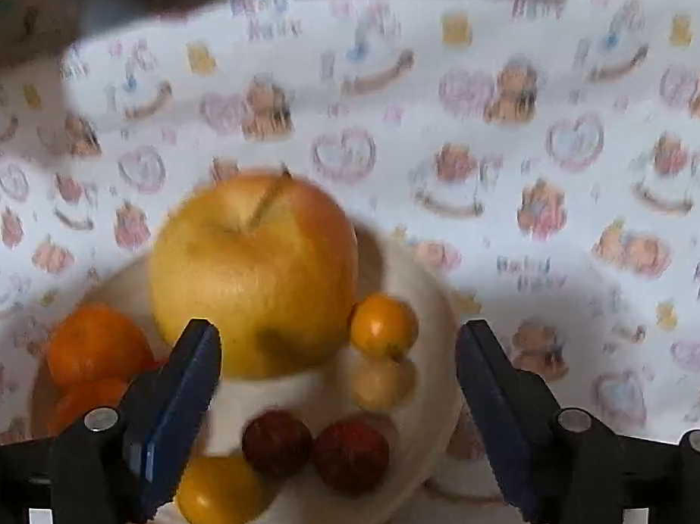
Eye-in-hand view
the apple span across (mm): 80
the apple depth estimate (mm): 156
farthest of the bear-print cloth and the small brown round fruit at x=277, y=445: bear-print cloth
